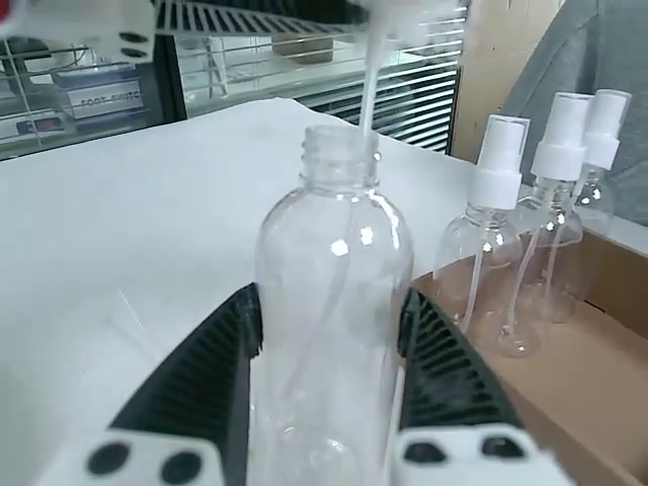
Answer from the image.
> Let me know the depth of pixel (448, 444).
~76mm
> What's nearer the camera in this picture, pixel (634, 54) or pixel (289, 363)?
pixel (289, 363)
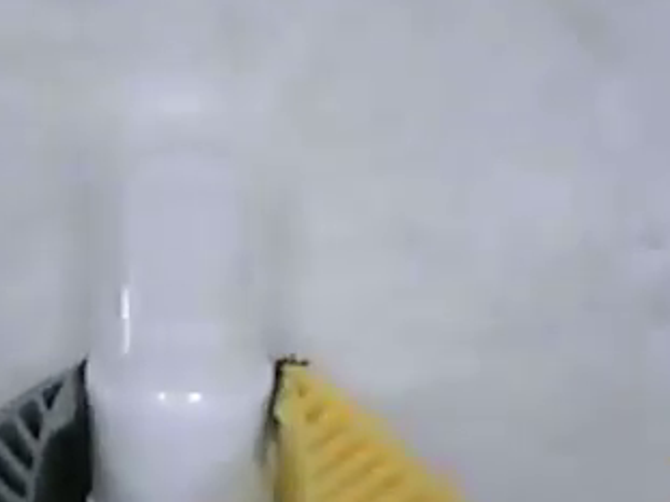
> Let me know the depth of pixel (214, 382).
~118mm
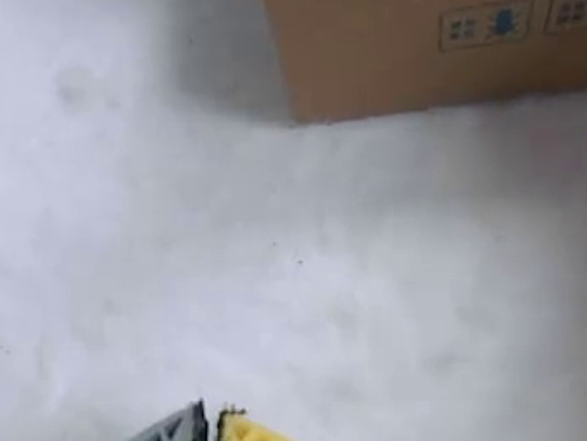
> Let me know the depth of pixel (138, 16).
~231mm
